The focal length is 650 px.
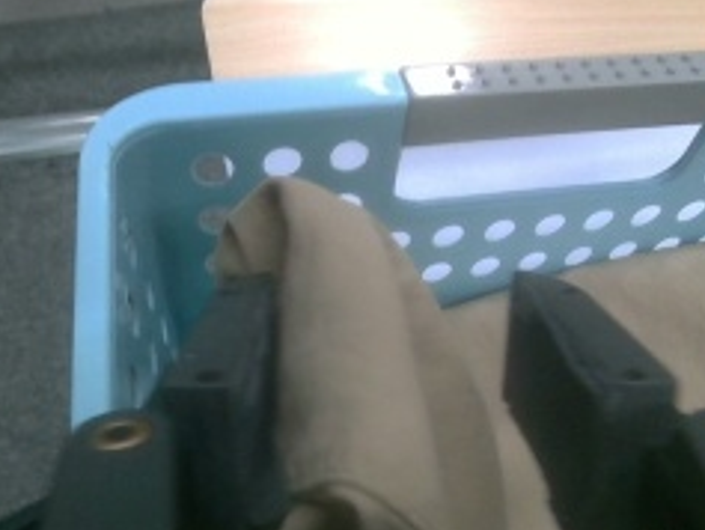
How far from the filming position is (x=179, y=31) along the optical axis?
124.5 centimetres

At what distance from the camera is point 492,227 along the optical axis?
17.3 centimetres

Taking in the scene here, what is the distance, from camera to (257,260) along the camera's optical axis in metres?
0.100

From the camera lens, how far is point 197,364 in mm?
75

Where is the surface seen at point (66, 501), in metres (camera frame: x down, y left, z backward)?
(0.022, 0.027, -0.058)

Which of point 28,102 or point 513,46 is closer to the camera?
point 513,46

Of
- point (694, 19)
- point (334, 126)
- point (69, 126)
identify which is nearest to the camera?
point (334, 126)

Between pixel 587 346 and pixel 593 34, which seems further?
pixel 593 34

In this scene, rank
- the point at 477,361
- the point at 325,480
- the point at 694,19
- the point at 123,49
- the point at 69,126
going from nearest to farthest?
the point at 325,480
the point at 477,361
the point at 694,19
the point at 69,126
the point at 123,49

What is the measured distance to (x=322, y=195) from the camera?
0.102m

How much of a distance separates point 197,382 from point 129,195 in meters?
0.064

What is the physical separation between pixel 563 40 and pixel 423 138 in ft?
0.720

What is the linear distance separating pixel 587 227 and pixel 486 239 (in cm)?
3.0

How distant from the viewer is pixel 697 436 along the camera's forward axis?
6.8 centimetres

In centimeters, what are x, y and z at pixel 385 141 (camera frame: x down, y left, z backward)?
(-2.7, -0.7, -14.1)

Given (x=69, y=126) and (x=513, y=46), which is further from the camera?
(x=69, y=126)

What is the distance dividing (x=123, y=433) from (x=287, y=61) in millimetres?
251

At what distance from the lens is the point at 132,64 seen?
46.48 inches

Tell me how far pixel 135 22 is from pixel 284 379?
1.320 meters

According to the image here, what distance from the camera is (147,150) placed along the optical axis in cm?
12.5

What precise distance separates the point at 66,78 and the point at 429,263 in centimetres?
114.6

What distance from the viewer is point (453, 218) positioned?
0.167 metres

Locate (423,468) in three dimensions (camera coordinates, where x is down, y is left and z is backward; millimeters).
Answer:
(26, -9, -83)
